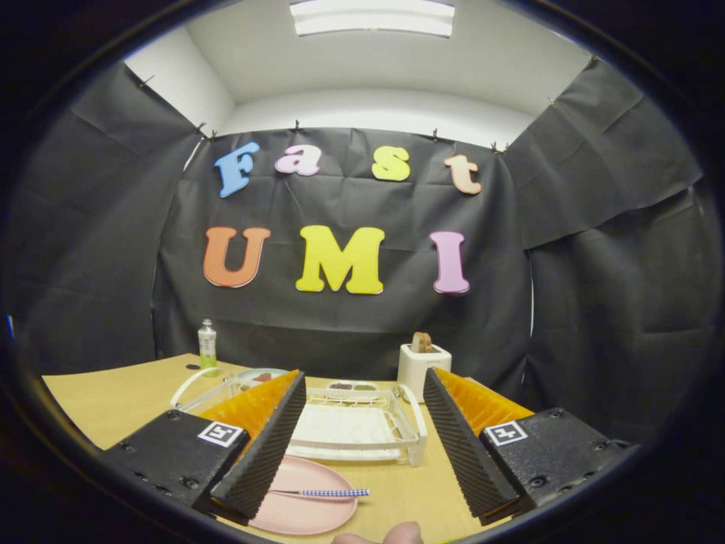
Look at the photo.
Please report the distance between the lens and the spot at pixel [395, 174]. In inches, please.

around 42.3 inches

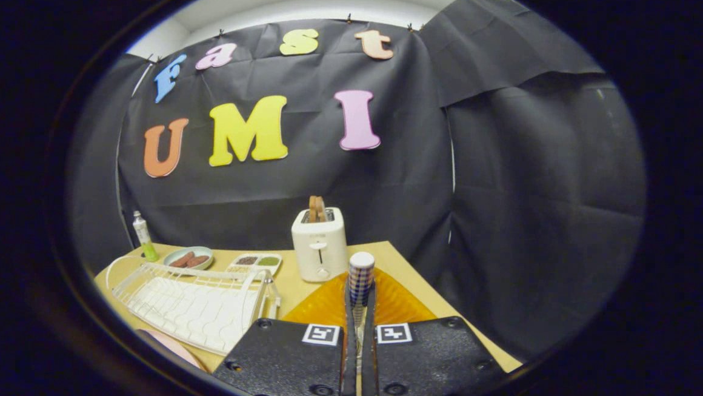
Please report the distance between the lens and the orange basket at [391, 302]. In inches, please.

around 3.6 inches

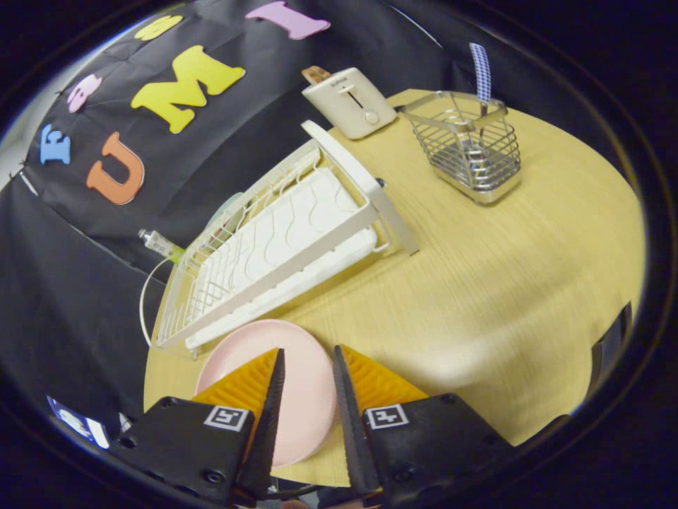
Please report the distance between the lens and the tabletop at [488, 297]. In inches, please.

around 5.5 inches

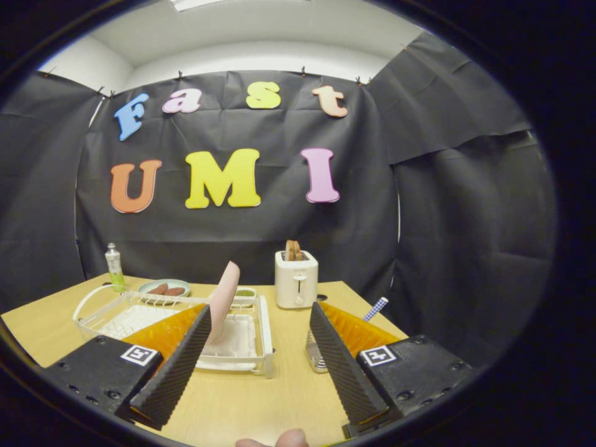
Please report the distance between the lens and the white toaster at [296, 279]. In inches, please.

around 21.6 inches

